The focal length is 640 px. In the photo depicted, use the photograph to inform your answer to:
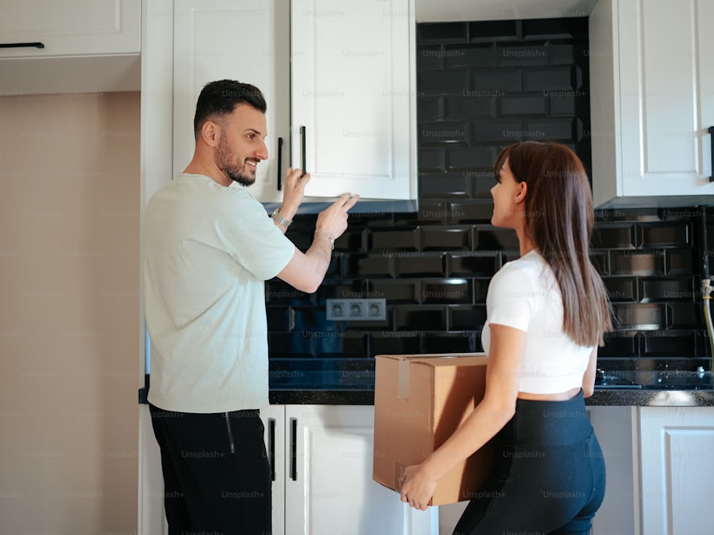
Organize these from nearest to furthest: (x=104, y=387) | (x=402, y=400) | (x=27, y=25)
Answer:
(x=402, y=400) < (x=27, y=25) < (x=104, y=387)

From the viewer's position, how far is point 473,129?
8.72ft

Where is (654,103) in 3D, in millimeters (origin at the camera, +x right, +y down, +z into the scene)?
(1069, -591, 2280)

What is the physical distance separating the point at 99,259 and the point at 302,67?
123 cm

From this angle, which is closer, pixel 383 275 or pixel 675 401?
pixel 675 401

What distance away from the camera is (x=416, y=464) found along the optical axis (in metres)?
1.44

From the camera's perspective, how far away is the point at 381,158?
7.61 ft

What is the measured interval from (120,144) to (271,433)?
1.48 metres

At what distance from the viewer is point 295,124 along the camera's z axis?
7.48 ft

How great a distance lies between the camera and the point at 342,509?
2049mm

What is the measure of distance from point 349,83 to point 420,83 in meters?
0.50

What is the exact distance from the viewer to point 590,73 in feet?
8.52

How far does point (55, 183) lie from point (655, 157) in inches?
95.9

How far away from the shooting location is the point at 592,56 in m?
2.57

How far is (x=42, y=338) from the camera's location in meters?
2.76

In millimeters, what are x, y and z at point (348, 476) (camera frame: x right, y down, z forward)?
(-26, 671, 2045)

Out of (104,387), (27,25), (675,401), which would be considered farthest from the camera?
(104,387)

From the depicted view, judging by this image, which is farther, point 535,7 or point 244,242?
point 535,7

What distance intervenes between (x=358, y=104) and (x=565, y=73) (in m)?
0.94

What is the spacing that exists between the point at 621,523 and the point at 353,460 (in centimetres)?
92

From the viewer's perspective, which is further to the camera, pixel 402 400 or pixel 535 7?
pixel 535 7

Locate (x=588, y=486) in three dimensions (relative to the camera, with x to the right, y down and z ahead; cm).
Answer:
(47, 45, 130)

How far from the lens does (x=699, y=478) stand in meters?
1.97
